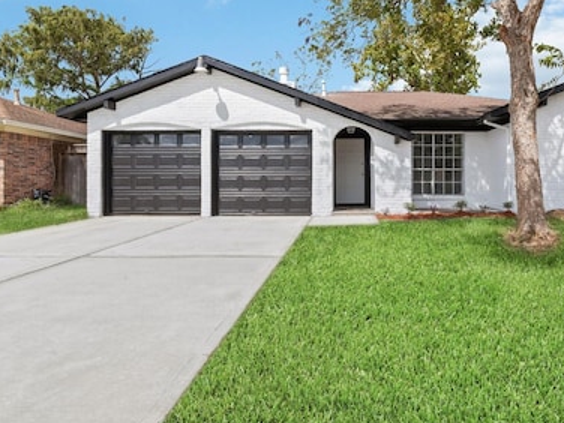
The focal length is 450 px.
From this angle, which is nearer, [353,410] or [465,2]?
[353,410]

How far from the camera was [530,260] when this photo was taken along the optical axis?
20.7 ft

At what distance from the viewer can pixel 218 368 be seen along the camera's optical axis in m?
3.41

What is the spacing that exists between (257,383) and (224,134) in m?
11.2

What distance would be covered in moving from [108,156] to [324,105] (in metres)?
6.57

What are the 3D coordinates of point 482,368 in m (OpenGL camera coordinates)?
(1.47, -1.15, -3.16)

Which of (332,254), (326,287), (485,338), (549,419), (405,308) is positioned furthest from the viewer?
(332,254)

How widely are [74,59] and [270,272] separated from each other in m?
32.9

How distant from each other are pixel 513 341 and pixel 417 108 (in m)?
12.4

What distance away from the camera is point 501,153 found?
41.9 ft

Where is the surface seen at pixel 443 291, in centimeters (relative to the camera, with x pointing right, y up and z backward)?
(185, -92, -497)

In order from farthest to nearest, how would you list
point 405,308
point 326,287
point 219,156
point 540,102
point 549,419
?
point 219,156, point 540,102, point 326,287, point 405,308, point 549,419

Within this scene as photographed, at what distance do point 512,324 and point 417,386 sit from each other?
60.2 inches

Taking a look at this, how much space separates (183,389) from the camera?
10.5 ft

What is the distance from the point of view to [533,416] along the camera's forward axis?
2542 mm

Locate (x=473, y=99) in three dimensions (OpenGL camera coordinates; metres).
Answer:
(7.40, 4.31, -16.45)

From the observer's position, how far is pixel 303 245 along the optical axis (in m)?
8.17

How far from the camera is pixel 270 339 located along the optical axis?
3895 millimetres

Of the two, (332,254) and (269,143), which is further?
(269,143)

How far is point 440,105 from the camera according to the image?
15.1m

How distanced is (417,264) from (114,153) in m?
10.7

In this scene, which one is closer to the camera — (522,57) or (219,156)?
(522,57)

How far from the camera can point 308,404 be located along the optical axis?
2.86 metres
